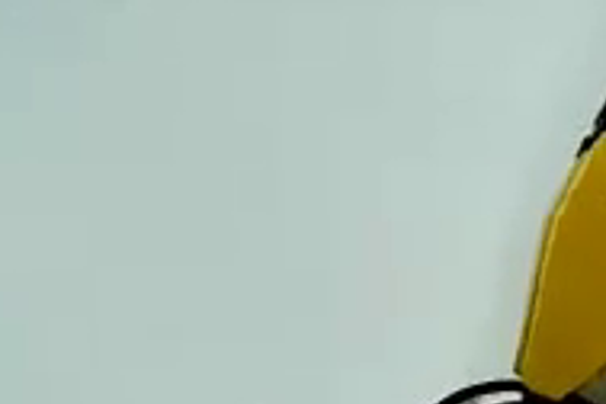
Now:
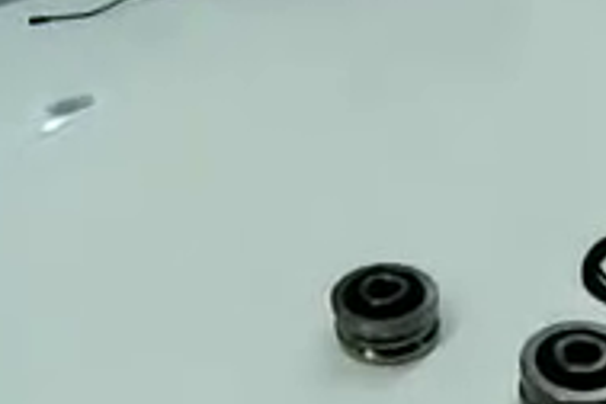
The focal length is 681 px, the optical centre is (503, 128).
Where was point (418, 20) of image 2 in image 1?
out of view
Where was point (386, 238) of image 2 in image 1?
[412, 286]
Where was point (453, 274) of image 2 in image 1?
hidden
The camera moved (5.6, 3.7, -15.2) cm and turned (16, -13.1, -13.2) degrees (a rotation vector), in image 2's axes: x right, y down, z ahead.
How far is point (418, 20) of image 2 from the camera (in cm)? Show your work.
Same point in image 1: out of view, so can't triangulate
Estimated depth ≈ 66.8 cm
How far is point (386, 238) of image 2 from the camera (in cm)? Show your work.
Same point in image 1: (412, 286)
Lens distortion: small
Without the rotation = (412, 286) rotated by (-16, 13.1, 13.2) degrees = (506, 492)
Parallax in y = 492 − 238 = 254 px
Pixels from centre = 492 − 128 = 364 px
Depth = (focal length × move down − pixels from centre × move ahead) ÷ parallax = (681 × 3.7 − 364 × (-15.2)) ÷ 254 = (2519.7 − (-5532.8)) ÷ 254 = 8052.5 ÷ 254 = 31.7 cm
